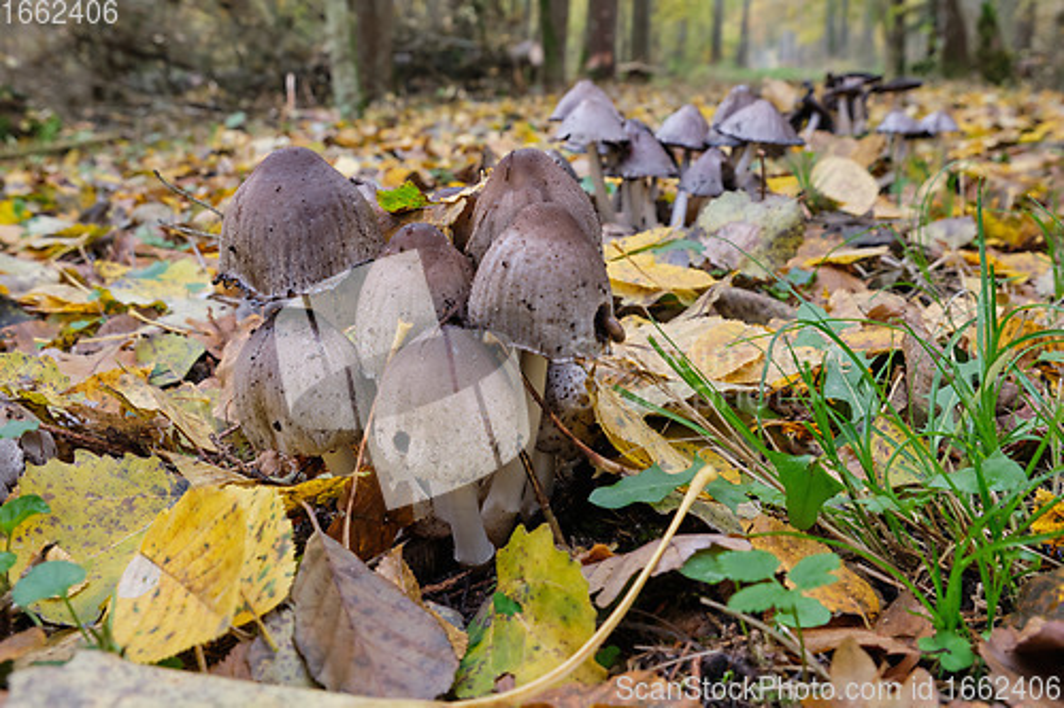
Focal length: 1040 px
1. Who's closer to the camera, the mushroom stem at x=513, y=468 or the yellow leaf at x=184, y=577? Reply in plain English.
The yellow leaf is in front.
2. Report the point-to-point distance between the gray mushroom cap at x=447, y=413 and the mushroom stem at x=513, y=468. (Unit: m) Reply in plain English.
Roughly 0.058 meters in a straight line.
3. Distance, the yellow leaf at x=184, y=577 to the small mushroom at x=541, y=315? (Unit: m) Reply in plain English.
Roughly 0.117 meters in a straight line.
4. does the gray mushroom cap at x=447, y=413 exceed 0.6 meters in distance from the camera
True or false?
false
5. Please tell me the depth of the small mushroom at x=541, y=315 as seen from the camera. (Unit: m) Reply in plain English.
Close to 0.287 meters.
